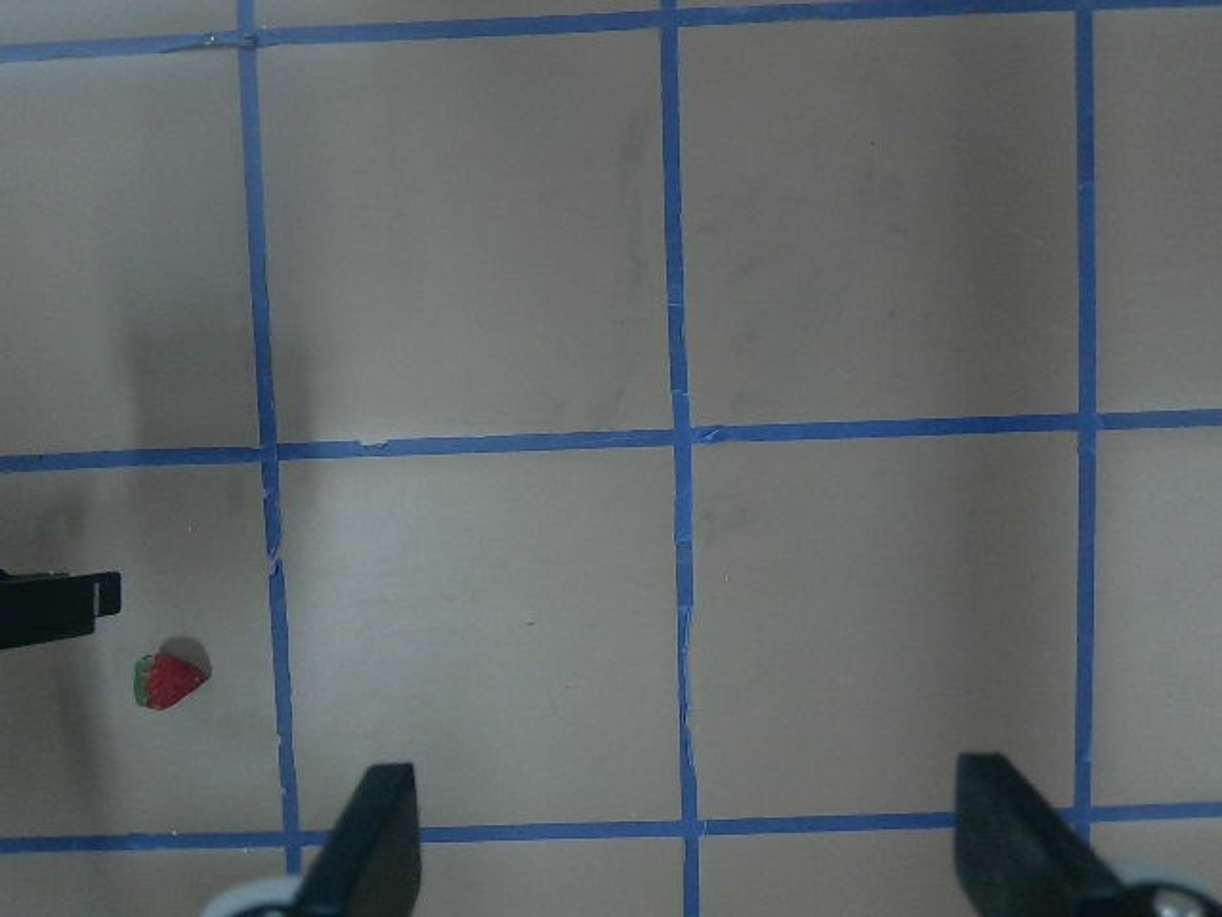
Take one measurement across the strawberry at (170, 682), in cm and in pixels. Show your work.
Actual span ≈ 2.9 cm
Edge pixels: (170, 656), (170, 705)
Span in the image = 705 - 656 = 49 px
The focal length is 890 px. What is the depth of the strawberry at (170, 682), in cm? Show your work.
Depth = focal length × actual span / span in the image = 890 × 2.9 / 49 = 52.7 cm
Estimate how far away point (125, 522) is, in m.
0.53
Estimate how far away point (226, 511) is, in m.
0.53
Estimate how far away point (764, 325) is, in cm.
51.8
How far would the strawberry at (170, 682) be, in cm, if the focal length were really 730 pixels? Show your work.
Depth = focal length × actual span / span in the image = 730 × 2.9 / 49 = 43.2 cm
